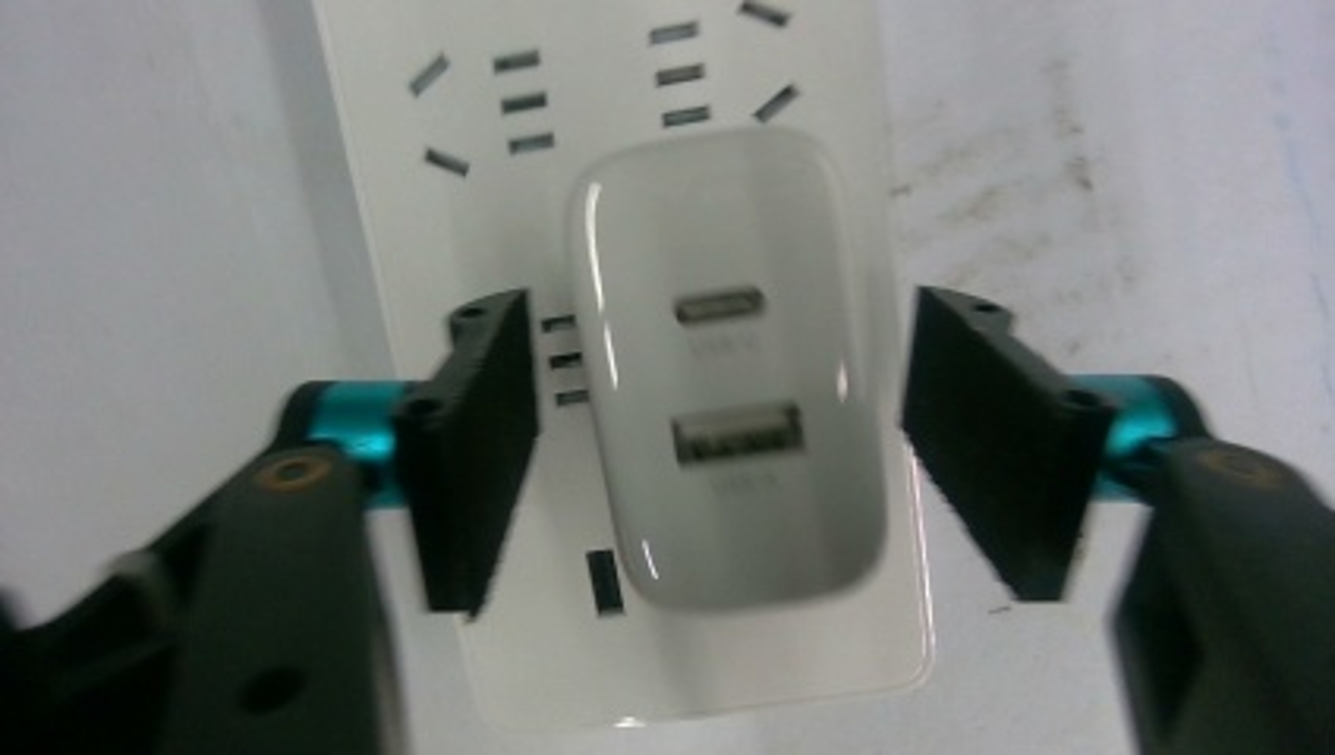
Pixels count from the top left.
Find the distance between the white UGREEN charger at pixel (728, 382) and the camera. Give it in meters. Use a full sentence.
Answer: The white UGREEN charger at pixel (728, 382) sits 0.11 m from the camera.
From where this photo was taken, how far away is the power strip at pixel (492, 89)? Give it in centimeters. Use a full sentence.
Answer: The z-distance from the camera to the power strip at pixel (492, 89) is 11 cm.
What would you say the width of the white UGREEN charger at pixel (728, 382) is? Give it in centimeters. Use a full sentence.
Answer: The white UGREEN charger at pixel (728, 382) is roughly 4 cm across.
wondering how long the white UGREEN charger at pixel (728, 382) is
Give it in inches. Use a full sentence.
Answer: The object referred to as the white UGREEN charger at pixel (728, 382) is roughly 3 in long.
